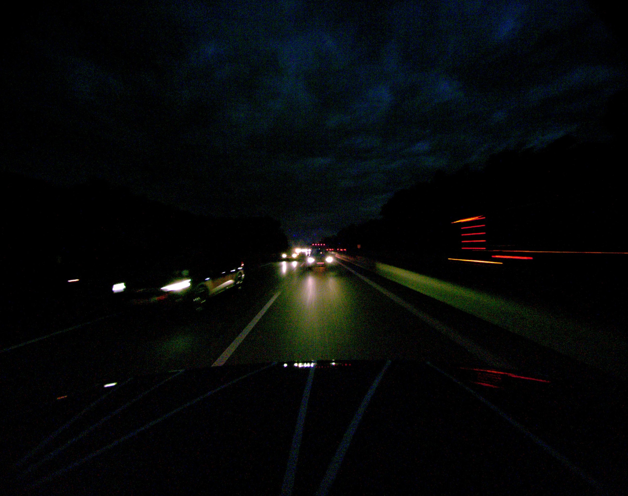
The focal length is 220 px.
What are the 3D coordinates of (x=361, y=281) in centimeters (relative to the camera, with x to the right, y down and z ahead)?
(222, 150, 1053)

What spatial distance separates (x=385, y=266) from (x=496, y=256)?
422 inches

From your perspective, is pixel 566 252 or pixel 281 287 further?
pixel 566 252

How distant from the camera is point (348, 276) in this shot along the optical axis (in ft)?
40.7

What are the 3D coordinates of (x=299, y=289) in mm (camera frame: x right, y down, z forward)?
(-634, 1592, 9087)

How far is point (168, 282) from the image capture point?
17.1ft

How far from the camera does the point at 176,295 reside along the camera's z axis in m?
5.15

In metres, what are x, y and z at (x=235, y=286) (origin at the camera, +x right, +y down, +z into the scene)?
(-2.87, 1.30, 7.93)

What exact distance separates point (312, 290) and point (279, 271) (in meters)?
7.98

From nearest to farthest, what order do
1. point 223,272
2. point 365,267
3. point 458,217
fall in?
point 223,272, point 365,267, point 458,217

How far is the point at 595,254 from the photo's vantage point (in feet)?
33.7

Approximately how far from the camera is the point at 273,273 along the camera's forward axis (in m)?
14.9

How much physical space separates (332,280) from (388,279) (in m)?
2.68

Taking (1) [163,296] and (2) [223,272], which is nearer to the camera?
(1) [163,296]

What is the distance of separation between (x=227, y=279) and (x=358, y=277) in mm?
7148

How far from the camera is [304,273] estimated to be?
14390 mm

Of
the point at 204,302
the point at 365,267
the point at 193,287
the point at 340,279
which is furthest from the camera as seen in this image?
the point at 365,267

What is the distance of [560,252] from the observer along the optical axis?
11.8 m

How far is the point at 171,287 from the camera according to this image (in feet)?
16.4

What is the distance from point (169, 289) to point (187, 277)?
27.9 inches

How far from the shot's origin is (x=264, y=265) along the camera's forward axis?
21693 millimetres

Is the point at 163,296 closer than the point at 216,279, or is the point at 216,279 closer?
the point at 163,296

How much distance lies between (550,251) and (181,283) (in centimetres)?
1774
